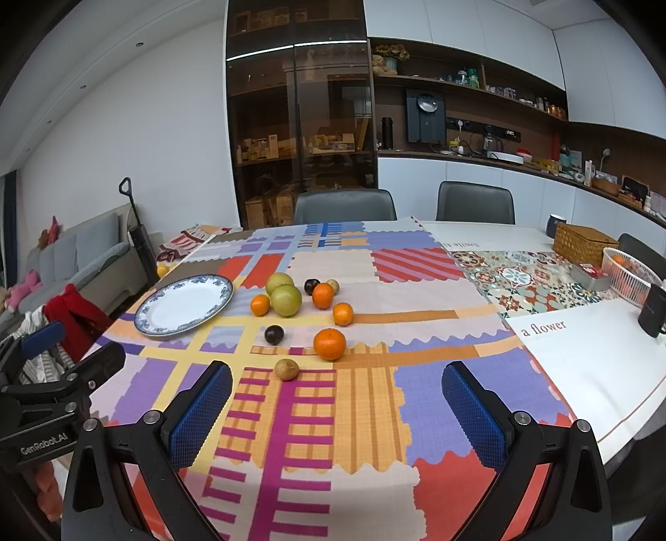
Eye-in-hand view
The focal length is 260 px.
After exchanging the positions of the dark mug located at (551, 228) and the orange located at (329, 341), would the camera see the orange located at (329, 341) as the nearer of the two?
No
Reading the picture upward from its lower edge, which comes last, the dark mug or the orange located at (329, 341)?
The dark mug
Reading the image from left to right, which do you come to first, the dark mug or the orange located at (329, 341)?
The orange
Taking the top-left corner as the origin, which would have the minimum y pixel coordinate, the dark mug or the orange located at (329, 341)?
The dark mug
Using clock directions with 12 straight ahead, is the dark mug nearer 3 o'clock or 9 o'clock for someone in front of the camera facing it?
9 o'clock
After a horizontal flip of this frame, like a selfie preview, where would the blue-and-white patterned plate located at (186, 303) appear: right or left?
Right
